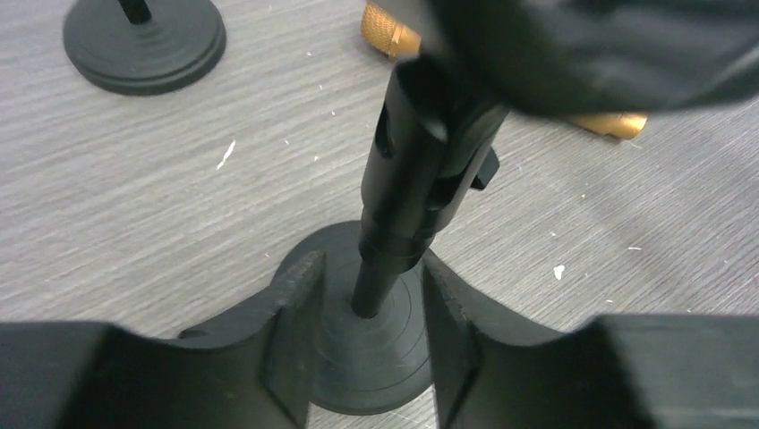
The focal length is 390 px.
The approach depth from the fingertips to the golden-brown microphone at (388, 35) is about 21 cm.
The stand at (143, 46) lies roughly 25 cm from the fingertips.
Relative to the jaws, the side-to-side position of the golden-brown microphone at (388, 35) is 1 cm right.
